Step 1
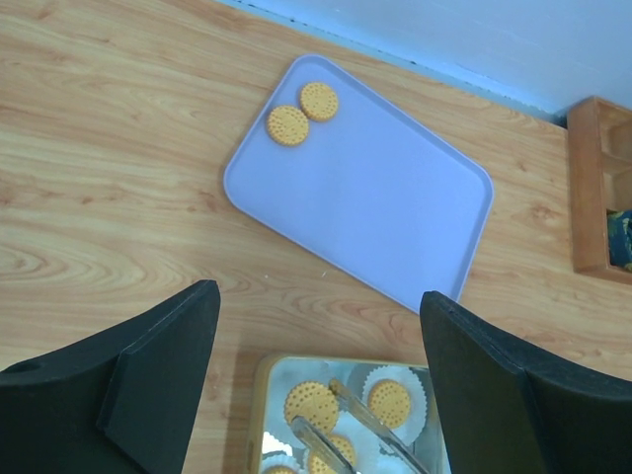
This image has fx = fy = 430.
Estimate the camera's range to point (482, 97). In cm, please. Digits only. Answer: 62.0
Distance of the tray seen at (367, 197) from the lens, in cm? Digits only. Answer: 50.6
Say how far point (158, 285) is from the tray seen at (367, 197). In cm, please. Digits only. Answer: 25.1
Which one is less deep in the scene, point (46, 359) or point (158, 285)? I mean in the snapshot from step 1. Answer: point (46, 359)
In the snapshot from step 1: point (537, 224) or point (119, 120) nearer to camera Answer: point (119, 120)
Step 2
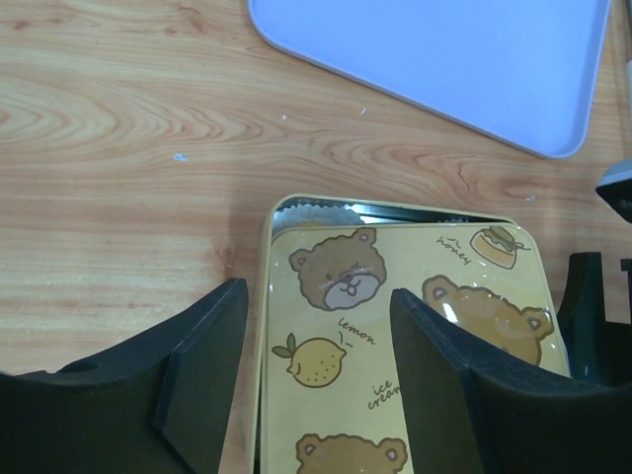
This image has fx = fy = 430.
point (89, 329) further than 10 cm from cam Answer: yes
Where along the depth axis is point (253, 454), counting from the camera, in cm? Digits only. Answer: 23.8
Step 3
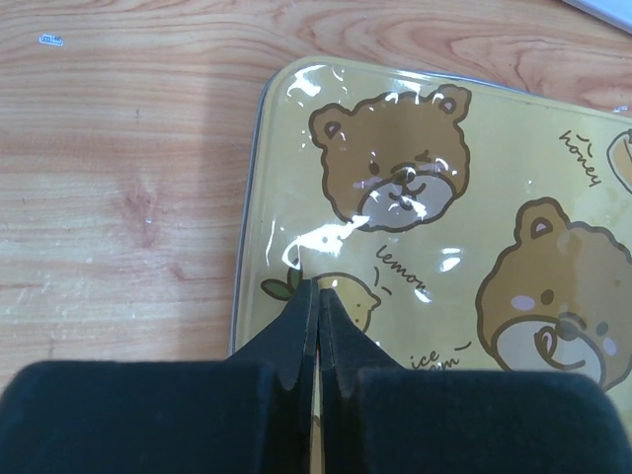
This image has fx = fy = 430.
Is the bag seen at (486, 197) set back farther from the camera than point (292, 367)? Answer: yes
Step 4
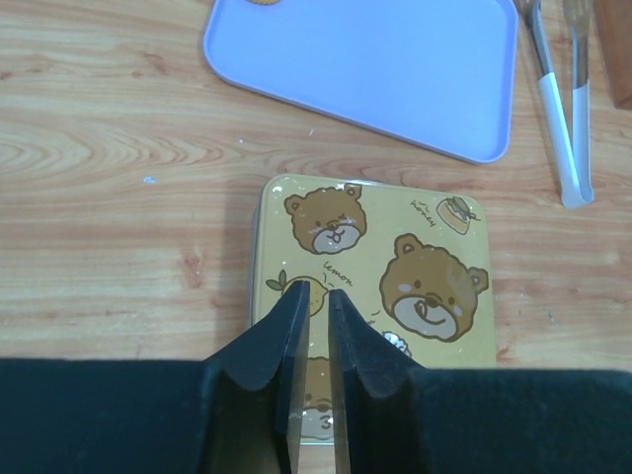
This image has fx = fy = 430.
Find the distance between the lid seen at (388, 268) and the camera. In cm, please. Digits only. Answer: 31.1
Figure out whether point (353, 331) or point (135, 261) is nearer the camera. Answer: point (353, 331)
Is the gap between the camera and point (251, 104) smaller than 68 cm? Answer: yes
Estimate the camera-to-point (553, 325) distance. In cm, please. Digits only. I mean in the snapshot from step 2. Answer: 26.4
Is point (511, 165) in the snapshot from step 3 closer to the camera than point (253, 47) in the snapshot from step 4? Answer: yes
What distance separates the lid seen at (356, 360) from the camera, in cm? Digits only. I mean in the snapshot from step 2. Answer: 25.1
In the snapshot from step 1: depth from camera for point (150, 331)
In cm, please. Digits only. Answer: 9.6
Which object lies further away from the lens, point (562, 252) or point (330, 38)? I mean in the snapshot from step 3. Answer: point (330, 38)
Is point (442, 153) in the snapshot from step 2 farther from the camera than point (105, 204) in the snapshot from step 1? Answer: no
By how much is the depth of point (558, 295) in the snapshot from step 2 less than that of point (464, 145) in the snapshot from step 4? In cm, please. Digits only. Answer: 6.2
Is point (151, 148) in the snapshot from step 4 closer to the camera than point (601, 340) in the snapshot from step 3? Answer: no
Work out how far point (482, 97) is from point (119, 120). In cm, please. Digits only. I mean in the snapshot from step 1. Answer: 48.8
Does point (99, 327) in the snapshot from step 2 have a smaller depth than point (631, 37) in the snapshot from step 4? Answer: yes
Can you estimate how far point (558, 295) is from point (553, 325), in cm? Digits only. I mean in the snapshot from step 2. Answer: 11.6
